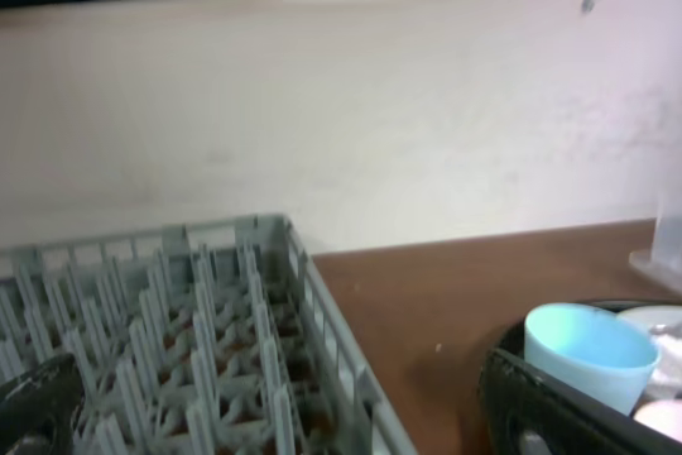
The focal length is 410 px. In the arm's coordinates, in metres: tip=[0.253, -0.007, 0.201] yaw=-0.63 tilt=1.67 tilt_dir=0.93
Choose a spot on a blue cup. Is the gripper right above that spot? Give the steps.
Blue cup: at (590, 349)
Going straight down, the gripper lands: below the picture
Gap right in the picture ≈ 0.226 m
Gap up in the picture ≈ 0.181 m
Picture right, in the arm's axes = (cos(yaw), sin(yaw)) = (cos(-0.63), sin(-0.63)) = (0.808, -0.589)
Picture up, in the arm's axes = (-sin(yaw), cos(yaw)) = (0.589, 0.808)
Move = gap right × picture right + gap up × picture up = 0.226 × (0.808, -0.589) + 0.181 × (0.589, 0.808) = (0.289, 0.013) m
Target = tip + move = (0.253, -0.007) + (0.289, 0.013) = (0.542, 0.006) m
Length of the move = √(0.289² + 0.013²) = 0.289 m
Lined up (within 0.02 m)? 0.289 ≥ 0.02, so no
